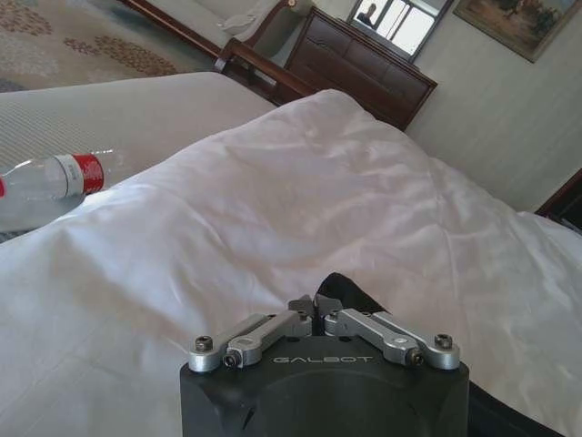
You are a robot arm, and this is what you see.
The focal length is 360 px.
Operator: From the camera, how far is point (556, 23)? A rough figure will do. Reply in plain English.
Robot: Point (556, 23) appears at a camera distance of 9 ft.
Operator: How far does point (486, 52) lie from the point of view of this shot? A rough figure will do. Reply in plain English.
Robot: The camera is separated from point (486, 52) by 10 ft.
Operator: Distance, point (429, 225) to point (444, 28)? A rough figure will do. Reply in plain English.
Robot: Point (429, 225) and point (444, 28) are 10 ft apart.
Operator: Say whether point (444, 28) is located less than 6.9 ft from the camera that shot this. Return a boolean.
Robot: false
